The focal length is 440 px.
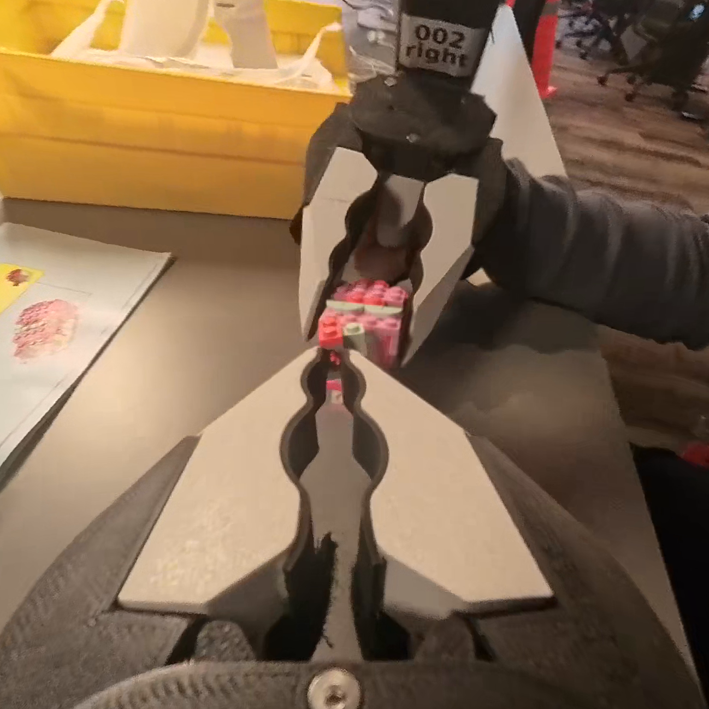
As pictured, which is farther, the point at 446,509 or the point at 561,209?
the point at 561,209

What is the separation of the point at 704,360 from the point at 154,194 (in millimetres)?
1731

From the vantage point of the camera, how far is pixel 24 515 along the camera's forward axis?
177mm

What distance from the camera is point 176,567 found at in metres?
0.064

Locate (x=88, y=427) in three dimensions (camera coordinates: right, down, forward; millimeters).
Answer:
(-133, 38, 213)

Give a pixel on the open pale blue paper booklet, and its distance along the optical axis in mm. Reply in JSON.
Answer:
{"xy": [3, 345], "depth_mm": 240}

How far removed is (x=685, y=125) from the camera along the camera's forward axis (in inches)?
136.06

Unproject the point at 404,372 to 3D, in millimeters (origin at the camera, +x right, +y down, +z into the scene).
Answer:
(31, 14, 277)

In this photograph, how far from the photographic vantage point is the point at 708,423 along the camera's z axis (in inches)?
48.94

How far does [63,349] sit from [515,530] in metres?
0.260

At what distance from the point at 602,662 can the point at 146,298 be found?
29.8 centimetres

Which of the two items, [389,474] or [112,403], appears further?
[112,403]

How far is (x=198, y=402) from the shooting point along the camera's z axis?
23.4 centimetres

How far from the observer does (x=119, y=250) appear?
0.318 meters

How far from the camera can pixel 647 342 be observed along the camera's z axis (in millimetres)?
1528

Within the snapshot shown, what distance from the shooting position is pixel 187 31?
0.379 metres

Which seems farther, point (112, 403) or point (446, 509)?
point (112, 403)

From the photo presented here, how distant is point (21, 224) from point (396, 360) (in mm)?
312
